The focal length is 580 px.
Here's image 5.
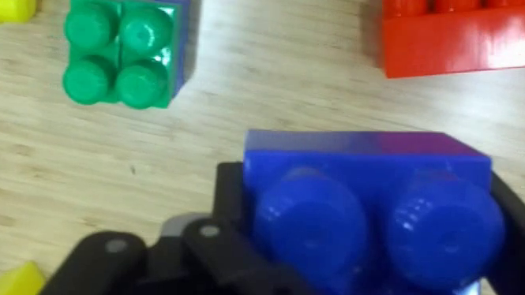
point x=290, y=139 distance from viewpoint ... 162 millimeters
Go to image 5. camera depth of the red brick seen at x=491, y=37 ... 355 millimeters
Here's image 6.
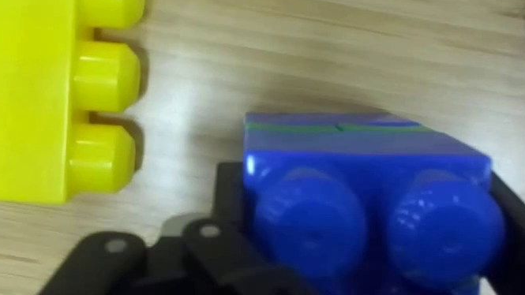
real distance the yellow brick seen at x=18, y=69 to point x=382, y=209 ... 143 millimeters
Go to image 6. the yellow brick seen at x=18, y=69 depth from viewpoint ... 209 millimeters
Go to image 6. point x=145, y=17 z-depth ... 236 millimeters
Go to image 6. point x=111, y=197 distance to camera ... 249 millimeters
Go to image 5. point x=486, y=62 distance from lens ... 361 millimeters
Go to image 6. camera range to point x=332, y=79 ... 242 millimeters
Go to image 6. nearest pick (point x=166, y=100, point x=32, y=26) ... point x=32, y=26
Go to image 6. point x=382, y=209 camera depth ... 142 millimeters
